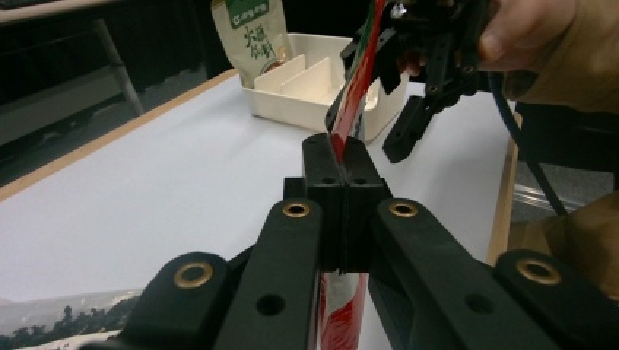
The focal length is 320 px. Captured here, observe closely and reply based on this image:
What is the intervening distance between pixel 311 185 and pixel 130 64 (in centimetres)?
243.3

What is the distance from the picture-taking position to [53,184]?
39.7cm

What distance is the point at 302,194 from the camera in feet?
0.316

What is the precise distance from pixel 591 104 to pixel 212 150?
42.1cm

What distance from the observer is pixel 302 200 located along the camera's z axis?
0.269ft

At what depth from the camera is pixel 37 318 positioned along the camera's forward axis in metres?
0.241

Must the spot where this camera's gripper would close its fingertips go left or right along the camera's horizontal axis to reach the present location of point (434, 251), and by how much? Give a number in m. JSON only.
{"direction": "right", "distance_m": 0.020}

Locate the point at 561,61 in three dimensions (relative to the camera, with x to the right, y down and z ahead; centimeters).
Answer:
(20.2, -9.1, 25.2)

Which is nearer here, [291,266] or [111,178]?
[291,266]

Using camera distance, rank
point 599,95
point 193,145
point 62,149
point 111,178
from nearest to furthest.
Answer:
point 599,95
point 111,178
point 193,145
point 62,149

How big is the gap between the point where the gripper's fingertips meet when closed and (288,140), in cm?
34.0

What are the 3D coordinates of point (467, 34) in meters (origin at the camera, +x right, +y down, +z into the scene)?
(0.099, -0.088, 0.196)

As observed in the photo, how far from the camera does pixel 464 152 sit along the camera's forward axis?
15.49 inches

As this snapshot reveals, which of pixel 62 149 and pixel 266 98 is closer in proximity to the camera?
pixel 266 98

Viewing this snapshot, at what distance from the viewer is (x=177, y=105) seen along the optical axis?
23.49 inches

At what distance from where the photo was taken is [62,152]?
173.6 centimetres

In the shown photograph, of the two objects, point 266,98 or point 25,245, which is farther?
point 266,98

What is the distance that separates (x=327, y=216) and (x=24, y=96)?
188.0 cm

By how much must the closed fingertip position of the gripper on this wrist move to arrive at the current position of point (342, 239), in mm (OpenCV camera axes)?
(5, 23, -17)

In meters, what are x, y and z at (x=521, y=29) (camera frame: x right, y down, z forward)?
(0.139, -0.096, 0.206)

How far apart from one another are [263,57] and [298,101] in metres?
0.125

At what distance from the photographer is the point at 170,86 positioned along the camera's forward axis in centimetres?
239.2

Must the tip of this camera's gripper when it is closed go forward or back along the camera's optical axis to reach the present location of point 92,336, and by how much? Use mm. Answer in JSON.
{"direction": "forward", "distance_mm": 108}

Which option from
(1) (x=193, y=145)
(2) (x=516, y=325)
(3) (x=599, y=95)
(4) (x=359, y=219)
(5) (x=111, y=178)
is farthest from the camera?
(1) (x=193, y=145)

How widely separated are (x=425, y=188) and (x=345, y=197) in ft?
0.927

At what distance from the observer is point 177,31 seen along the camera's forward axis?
2.290 meters

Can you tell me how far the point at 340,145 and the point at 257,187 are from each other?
267mm
